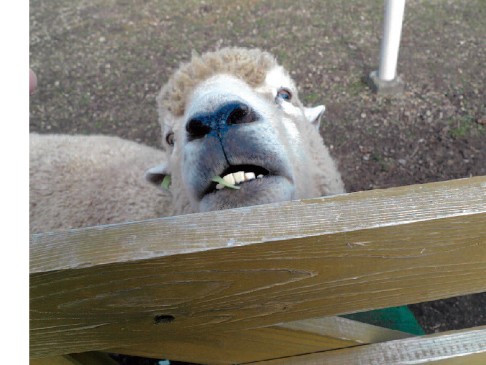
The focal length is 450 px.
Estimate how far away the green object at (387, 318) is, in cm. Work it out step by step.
Opposite edges: (340, 315), (424, 334)
True size ≈ 11.8 cm
Apparent size = √((424 − 340)² + (334 − 315)²) = 86 px
Distance from the camera = focal length × true size / apparent size = 450 × 11.8 / 86 = 61.7 cm
